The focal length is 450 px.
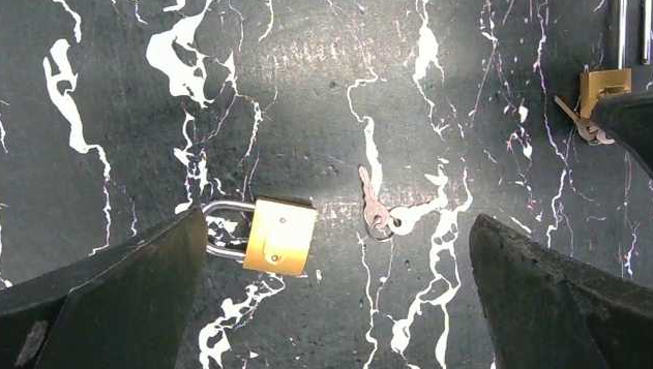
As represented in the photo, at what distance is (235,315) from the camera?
24.5 cm

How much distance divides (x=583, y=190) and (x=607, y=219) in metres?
0.028

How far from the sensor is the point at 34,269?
8.77 inches

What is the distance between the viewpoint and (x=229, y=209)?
23.2 centimetres

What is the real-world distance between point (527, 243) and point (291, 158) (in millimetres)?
143

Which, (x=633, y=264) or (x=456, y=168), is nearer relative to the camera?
(x=456, y=168)

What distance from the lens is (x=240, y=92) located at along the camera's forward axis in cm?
22.2

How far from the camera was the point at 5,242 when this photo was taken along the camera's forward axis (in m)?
0.218

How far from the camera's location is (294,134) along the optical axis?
23.1 cm

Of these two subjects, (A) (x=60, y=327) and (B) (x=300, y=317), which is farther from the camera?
(B) (x=300, y=317)

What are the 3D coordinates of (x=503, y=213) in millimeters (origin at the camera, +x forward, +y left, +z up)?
(261, -104, -17)

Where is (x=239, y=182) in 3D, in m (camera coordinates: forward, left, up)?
(0.231, 0.044, 0.001)

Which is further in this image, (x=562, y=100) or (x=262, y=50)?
(x=562, y=100)

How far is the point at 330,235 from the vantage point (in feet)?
0.804

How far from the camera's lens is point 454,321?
10.62 inches

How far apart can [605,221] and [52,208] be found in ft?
1.025

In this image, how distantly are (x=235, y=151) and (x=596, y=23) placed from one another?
216 millimetres
